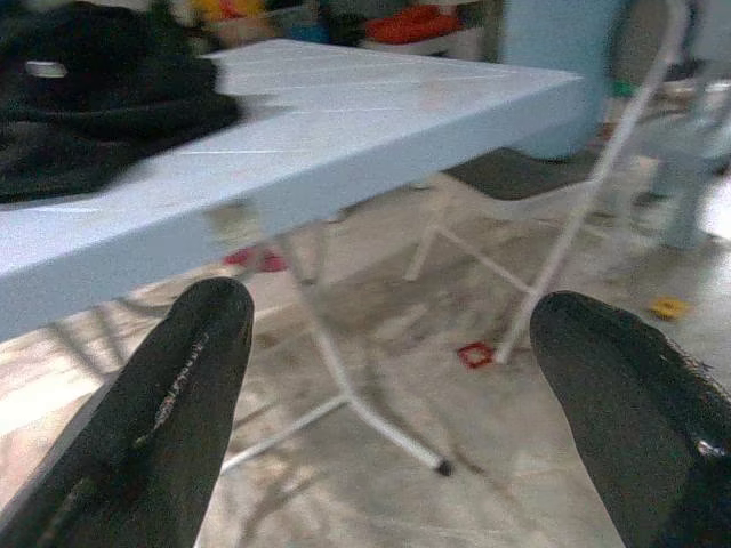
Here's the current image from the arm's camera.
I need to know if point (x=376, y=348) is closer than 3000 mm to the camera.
yes
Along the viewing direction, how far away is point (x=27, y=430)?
1095 mm
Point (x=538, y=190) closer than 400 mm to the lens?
no
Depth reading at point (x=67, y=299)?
290 mm
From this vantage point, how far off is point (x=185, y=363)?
69 mm
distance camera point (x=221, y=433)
83 mm
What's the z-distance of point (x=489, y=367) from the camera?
1078 mm
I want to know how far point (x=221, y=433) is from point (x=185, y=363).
21 mm
